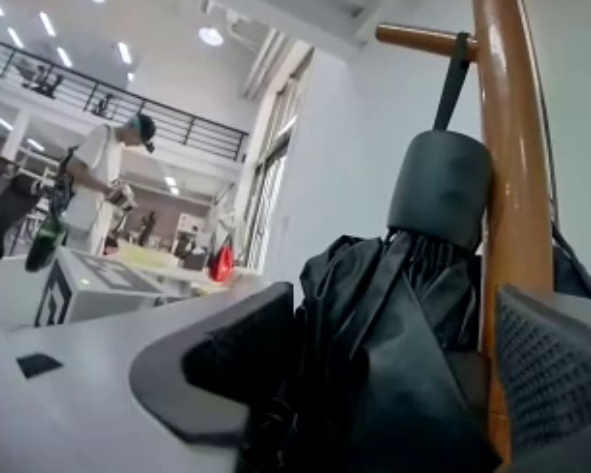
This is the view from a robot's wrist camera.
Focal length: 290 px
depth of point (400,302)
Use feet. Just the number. 0.3
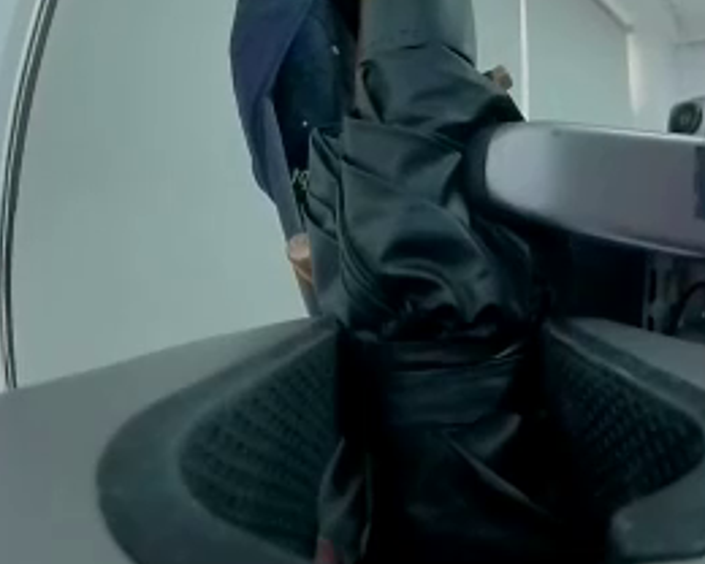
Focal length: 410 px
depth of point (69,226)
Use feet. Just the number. 2.8
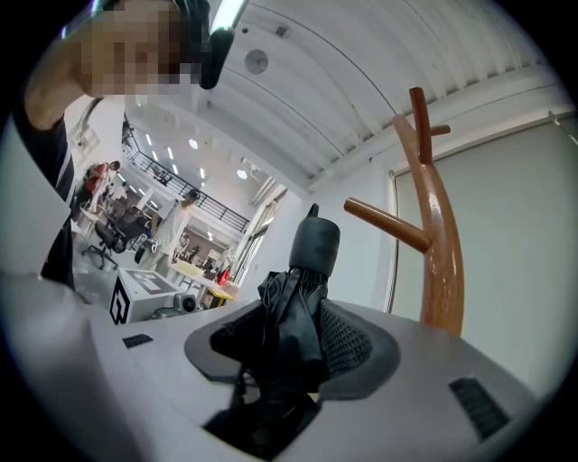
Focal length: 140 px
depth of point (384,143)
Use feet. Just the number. 3.3
